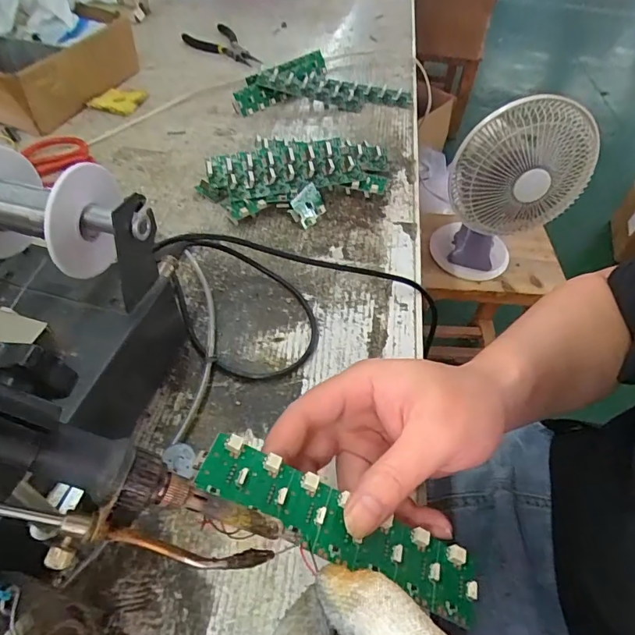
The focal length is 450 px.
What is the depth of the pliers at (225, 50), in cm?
68.4
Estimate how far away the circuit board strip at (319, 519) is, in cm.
20.4
